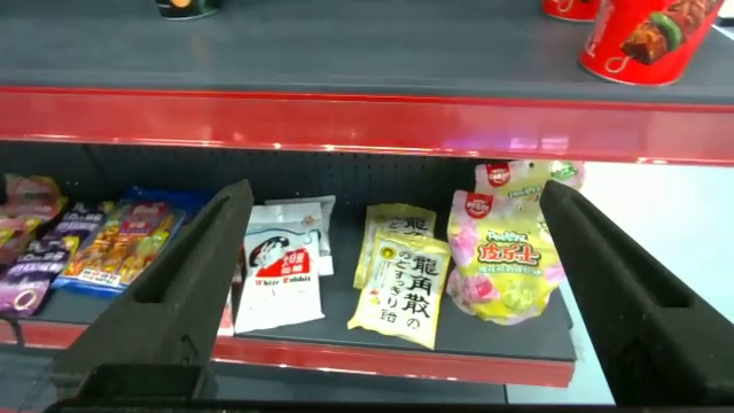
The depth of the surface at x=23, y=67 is 32 cm.
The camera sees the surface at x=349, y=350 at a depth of 57 cm.
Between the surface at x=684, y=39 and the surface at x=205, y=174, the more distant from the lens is the surface at x=205, y=174.
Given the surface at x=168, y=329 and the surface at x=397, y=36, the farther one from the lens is the surface at x=397, y=36.
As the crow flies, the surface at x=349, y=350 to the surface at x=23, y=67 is 50 cm.
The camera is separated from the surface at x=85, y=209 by 77 cm.
